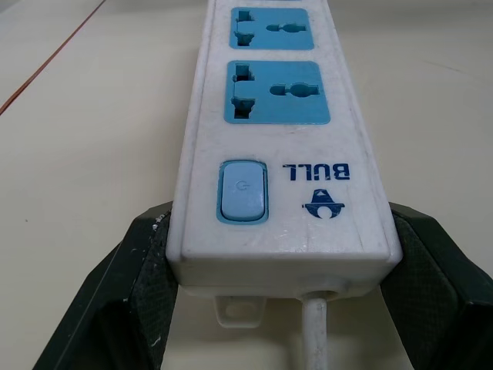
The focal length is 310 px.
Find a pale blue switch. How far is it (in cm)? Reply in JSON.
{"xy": [243, 190], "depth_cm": 7.8}
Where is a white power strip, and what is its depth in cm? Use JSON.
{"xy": [281, 147], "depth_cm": 8.6}
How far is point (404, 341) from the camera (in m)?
0.073
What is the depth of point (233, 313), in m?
0.086
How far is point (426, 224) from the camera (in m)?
0.072
